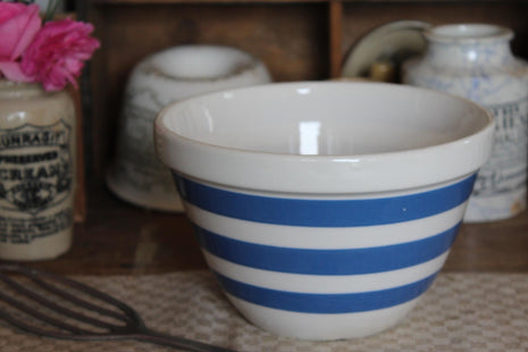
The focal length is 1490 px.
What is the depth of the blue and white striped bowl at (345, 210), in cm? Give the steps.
Edge pixels: (155, 143), (492, 143)
Real size ≈ 16.4 cm
Size in the image = 492 - 155 = 337 px
Distance from the camera = focal length * real size / size in the image = 1490 * 16.4 / 337 = 72.5 cm
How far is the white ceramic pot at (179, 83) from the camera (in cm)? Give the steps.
Edge pixels: (225, 46), (122, 199)
Real size ≈ 12.0 cm
Size in the image = sqrt((225 - 122)^2 + (199 - 46)^2) = 184 px
Distance from the camera = focal length * real size / size in the image = 1490 * 12.0 / 184 = 97.2 cm
